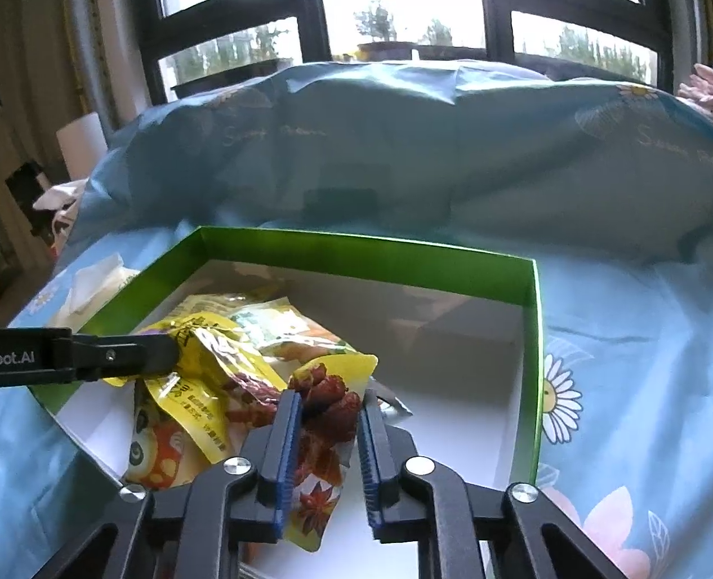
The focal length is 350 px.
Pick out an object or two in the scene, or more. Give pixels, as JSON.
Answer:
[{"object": "blue flowered cloth", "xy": [642, 375]}]

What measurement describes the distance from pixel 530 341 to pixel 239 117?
1.528ft

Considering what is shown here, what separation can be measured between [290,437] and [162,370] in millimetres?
93

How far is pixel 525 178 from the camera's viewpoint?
357 millimetres

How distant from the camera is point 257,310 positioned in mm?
202

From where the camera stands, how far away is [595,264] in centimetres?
29.4

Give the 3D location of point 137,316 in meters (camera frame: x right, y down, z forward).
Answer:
(-0.168, 0.019, 0.230)

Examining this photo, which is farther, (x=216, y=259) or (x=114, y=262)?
(x=216, y=259)

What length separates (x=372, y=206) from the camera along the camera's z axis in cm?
41.4

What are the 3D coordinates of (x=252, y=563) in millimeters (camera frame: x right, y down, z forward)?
(-49, 134, 126)

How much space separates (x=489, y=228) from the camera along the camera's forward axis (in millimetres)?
352

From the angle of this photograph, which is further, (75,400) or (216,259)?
(216,259)

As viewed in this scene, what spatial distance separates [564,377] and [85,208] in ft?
2.472

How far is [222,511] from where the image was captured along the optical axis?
0.057 meters

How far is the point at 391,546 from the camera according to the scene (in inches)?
5.21

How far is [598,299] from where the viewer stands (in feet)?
0.832

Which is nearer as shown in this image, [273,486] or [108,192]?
[273,486]

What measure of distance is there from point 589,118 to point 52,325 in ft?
2.011
